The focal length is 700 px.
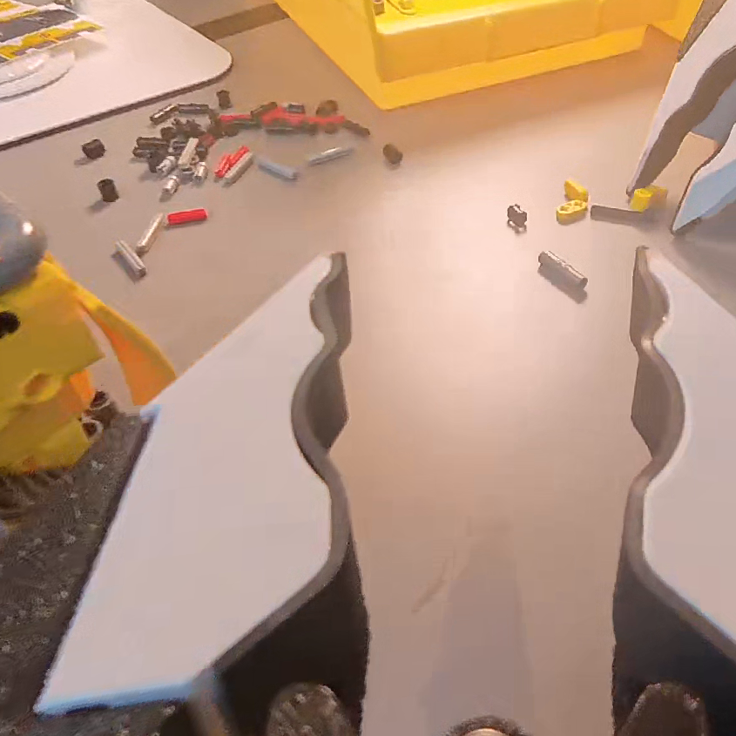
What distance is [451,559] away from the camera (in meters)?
0.208

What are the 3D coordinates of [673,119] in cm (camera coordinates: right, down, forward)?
(14.1, -11.4, 29.4)

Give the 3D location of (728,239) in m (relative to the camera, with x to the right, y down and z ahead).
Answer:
(0.165, -0.058, 0.292)

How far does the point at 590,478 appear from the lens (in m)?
0.219

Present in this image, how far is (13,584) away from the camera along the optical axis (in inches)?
3.13

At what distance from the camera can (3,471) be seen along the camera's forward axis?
0.162m

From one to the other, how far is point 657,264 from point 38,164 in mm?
344

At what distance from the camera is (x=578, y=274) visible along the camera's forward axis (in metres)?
0.278

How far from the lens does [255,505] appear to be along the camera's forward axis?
84mm

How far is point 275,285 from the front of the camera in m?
0.300

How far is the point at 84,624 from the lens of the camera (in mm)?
74

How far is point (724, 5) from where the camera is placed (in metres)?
0.283

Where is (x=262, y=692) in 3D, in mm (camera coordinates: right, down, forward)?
(-9, 30, 70)
